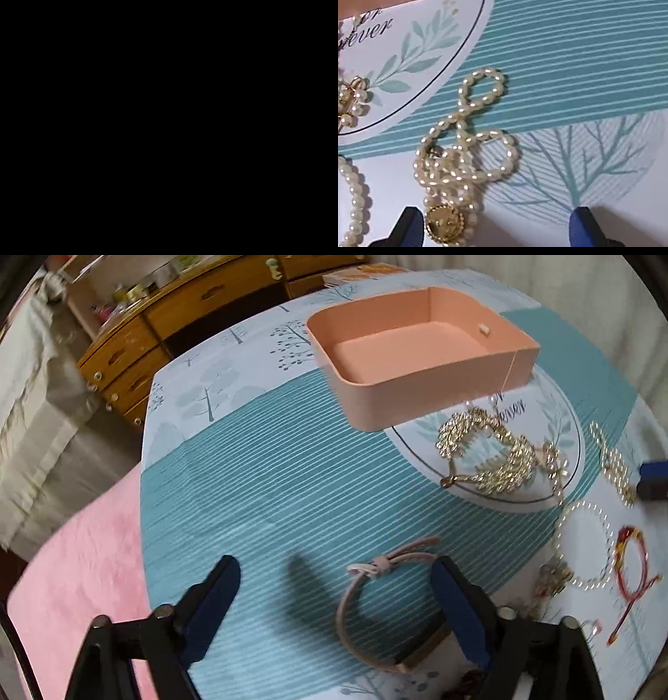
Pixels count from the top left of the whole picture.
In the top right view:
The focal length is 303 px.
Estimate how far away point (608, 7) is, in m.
0.153
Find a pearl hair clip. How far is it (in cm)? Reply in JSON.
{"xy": [345, 110], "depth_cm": 18.2}
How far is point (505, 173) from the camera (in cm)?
14.1
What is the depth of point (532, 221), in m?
0.132
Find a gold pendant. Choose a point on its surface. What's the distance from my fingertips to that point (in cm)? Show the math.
Where the fingertips would meet: at (499, 217), depth ≈ 12.9 cm
Gold pendant: at (444, 223), depth ≈ 13.9 cm
Forward = object depth − fingertip depth = 13.9 − 12.9 = 1.0 cm
Right of the fingertips ≈ -2.6 cm
Down from the fingertips ≈ 0.6 cm
Straight-line distance = √(forward² + right² + down²) = √(1.0² + (-2.6)² + 0.6²) = 2.8 cm
